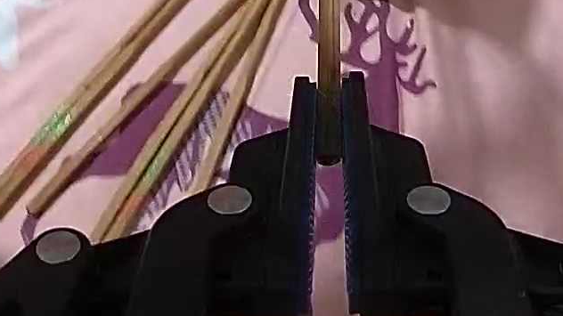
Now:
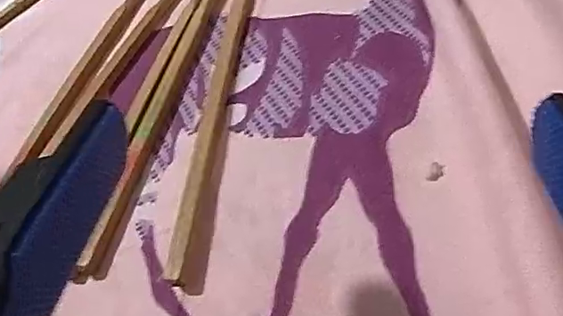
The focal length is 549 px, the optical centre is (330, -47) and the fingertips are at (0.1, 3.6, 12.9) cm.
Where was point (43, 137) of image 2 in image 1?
[52, 149]
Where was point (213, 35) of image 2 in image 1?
[212, 107]
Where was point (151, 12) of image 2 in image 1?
[168, 63]
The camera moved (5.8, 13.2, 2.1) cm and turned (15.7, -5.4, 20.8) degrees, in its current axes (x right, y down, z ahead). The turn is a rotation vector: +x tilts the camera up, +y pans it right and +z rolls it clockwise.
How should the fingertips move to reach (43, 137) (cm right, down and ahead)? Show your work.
Same point in image 1: (52, 149)
Lens distortion: too large to triangulate
Estimated depth ≈ 20.0 cm
Right of the camera ≈ -12.2 cm
Down from the camera ≈ 7.8 cm
Offset = (right, down, depth) - fingertips = (-12.2, 7.8, 20.0) - (0.1, 3.6, 12.9) = (-12.3, 4.2, 7.1) cm
Between the fingers? no
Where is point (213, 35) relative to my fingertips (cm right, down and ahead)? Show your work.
Same point in image 1: (212, 107)
Lens distortion: small
With the camera's turn undone = (212, 107) rotated by (-15.7, 5.4, -20.8) degrees = (351, 310)
Parallax in y = 310 - 35 = 275 px
Pixels from centre = 310 - (-47) = 357 px
Depth = (focal length × move down - pixels from centre × move ahead) / parallax = (549 × 13.2 - 357 × 2.1) / 275 = (7246.8 - 749.7) / 275 = 6497.1 / 275 = 23.6 cm
Right of the camera ≈ -5.2 cm
Down from the camera ≈ 3.6 cm
Offset = (right, down, depth) - fingertips = (-5.2, 3.6, 23.6) - (0.1, 3.6, 12.9) = (-5.3, 0.0, 10.7) cm
Between the fingers? no
